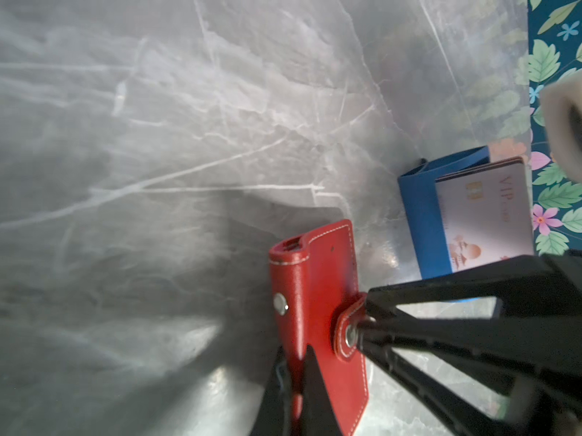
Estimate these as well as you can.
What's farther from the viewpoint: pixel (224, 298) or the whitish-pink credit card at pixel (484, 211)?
The farther one is the whitish-pink credit card at pixel (484, 211).
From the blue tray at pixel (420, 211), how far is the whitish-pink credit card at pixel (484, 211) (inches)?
Estimated: 1.6 inches.
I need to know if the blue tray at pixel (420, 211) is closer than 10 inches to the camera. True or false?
true
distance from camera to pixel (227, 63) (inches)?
4.1 inches or so.
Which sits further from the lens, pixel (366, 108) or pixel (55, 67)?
Pixel (366, 108).
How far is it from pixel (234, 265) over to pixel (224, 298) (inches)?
My estimate is 0.5 inches.
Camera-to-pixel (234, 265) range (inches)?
4.1 inches or so.
